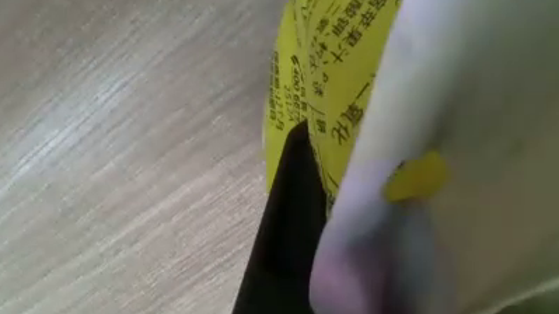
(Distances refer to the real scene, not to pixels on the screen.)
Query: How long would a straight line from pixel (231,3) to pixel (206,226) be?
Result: It comes to 10cm.
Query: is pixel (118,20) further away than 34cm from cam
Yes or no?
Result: no
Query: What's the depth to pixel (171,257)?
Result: 21cm or so.
